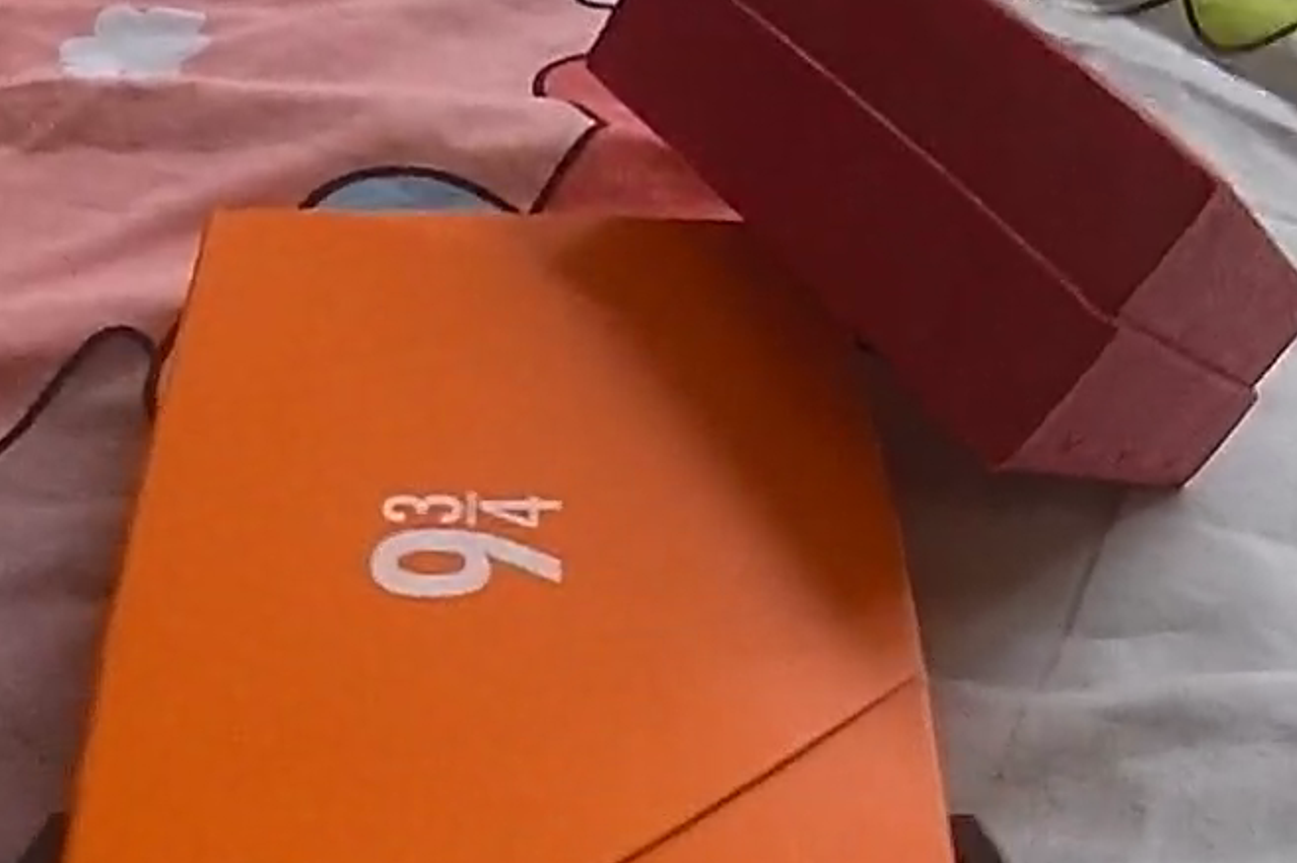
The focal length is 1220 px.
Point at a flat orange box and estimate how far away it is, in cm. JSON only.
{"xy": [511, 676], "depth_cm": 10.5}
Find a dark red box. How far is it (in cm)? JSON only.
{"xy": [945, 203], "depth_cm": 10.4}
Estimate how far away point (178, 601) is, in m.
0.110
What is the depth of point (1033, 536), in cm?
13.9
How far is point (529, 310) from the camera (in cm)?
13.2
